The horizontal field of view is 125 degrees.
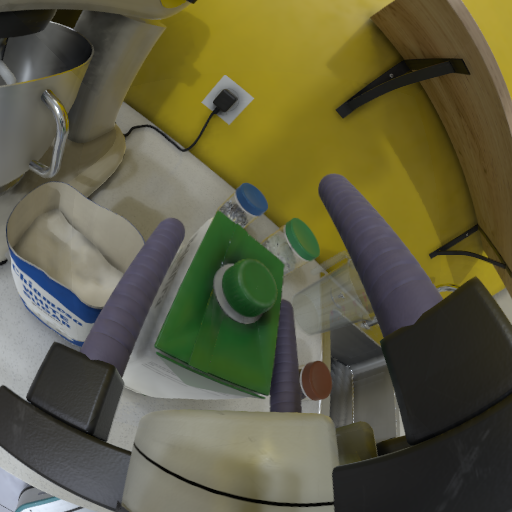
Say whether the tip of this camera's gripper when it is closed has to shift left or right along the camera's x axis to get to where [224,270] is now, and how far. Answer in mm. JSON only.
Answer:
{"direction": "left", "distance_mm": 19}

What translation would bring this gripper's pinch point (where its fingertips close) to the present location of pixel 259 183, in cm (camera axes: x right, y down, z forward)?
(0.5, -15.9, 38.3)

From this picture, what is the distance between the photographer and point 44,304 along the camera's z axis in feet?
0.371

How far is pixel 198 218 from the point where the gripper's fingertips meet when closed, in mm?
293

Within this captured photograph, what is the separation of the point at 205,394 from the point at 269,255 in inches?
3.68

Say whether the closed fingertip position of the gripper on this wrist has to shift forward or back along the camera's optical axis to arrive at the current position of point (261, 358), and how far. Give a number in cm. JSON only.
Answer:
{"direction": "back", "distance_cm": 3.6}

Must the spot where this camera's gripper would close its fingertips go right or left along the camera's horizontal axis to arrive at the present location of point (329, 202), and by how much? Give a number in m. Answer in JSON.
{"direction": "right", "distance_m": 0.027}

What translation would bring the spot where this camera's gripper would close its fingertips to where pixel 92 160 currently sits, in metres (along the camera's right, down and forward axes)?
(-0.231, -0.126, 0.113)

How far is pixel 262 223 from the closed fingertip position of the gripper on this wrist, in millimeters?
417

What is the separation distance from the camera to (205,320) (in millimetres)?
94

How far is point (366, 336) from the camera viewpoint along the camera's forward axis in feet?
2.245

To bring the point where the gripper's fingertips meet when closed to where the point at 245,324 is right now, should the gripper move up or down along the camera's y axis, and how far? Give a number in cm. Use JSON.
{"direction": "down", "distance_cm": 4.0}

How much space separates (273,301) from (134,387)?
16.0 centimetres

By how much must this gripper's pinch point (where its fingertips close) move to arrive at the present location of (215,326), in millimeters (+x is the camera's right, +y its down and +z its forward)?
(-20, 38, -45)

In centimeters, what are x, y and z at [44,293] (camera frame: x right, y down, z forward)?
(-12.9, 2.3, 10.1)

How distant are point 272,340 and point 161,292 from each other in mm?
63

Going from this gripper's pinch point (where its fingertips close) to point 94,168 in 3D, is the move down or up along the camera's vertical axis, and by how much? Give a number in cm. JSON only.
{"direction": "up", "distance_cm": 11.2}

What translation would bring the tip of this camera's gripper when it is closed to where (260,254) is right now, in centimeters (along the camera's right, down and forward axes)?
(0.0, 0.7, 0.4)

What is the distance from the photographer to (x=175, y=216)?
0.371 meters

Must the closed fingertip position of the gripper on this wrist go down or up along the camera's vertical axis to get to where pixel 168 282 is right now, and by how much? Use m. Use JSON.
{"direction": "down", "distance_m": 0.022}
